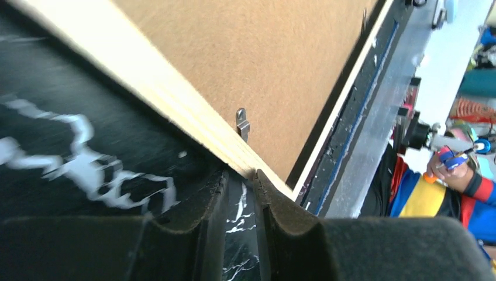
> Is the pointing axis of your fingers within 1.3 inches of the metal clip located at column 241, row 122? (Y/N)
Y.
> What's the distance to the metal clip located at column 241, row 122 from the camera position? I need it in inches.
5.9 inches.
